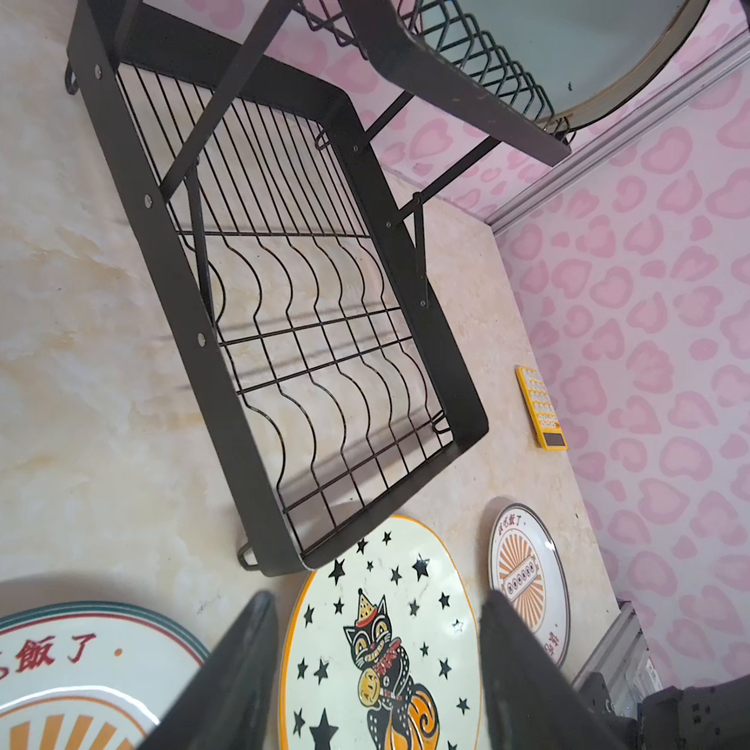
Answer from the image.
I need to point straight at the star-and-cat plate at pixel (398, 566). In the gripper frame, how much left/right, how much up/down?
Right: 0.023 meters, down: 0.234 meters.
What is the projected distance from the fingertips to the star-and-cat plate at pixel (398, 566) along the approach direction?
0.211 meters.
